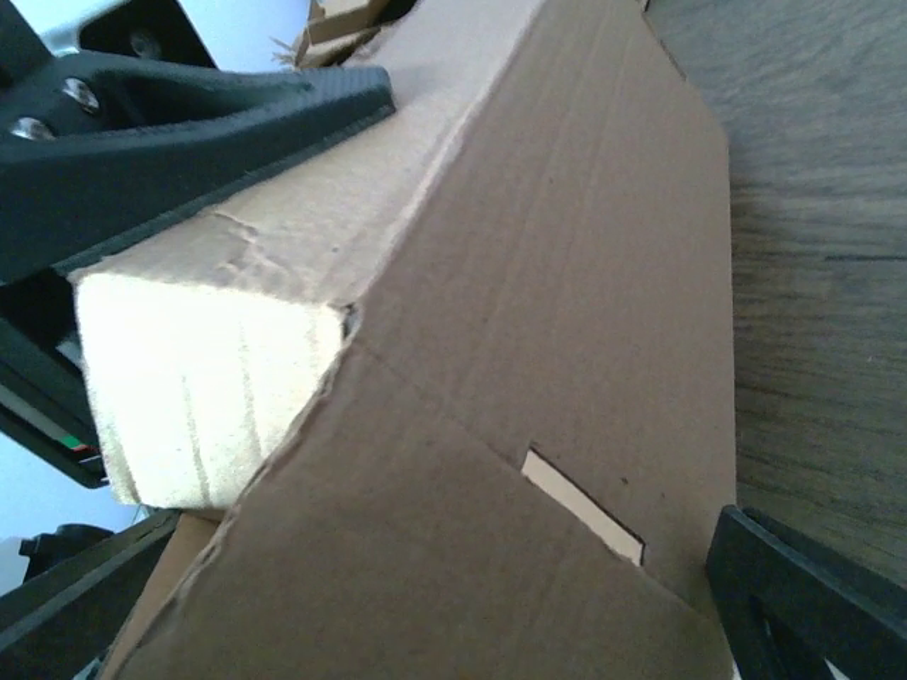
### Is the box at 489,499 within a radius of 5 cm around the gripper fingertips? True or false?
True.

